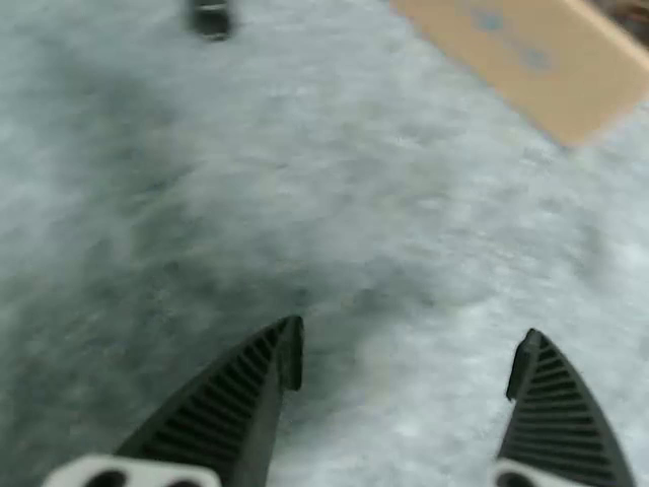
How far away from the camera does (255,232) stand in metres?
0.15

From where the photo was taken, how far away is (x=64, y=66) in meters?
0.15

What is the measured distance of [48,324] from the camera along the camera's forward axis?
13.1 centimetres

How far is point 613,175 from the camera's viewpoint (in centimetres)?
19.3

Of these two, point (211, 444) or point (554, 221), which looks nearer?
point (211, 444)

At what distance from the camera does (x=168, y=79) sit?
0.16 meters

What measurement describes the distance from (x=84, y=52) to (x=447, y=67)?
0.14 meters

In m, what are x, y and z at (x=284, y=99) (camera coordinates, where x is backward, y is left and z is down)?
(-0.167, 0.019, -0.053)

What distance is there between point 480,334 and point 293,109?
0.343 ft

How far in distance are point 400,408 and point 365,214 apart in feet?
0.22

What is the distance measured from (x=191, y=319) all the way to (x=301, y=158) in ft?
0.22

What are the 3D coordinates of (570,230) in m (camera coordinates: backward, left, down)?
(-0.180, -0.091, -0.005)

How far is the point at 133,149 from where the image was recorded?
5.91 inches

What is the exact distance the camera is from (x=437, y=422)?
5.83 inches

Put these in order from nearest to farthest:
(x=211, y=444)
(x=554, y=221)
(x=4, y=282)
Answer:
(x=211, y=444)
(x=4, y=282)
(x=554, y=221)

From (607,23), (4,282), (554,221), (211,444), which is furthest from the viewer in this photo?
(554,221)

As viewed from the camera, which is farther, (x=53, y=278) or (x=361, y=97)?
(x=361, y=97)

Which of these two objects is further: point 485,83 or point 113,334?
point 485,83

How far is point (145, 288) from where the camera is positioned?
0.14m

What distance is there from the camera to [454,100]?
18.5cm

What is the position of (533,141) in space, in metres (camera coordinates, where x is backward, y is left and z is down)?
(-0.188, -0.081, -0.042)

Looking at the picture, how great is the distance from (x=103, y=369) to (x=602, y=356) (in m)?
0.17

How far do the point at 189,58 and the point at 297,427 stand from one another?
0.429 feet
